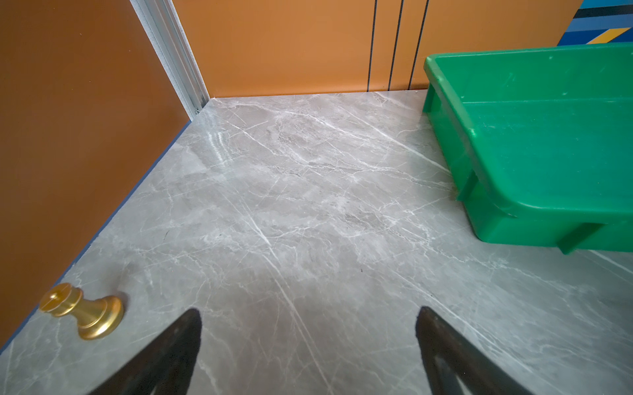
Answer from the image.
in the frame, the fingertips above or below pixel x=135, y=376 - above
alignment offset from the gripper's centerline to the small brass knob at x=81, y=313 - 16 cm left and 5 cm down
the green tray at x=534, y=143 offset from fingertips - 26 cm right, 2 cm up and 19 cm forward
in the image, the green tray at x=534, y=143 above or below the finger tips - above
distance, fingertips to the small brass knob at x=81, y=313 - 17 cm
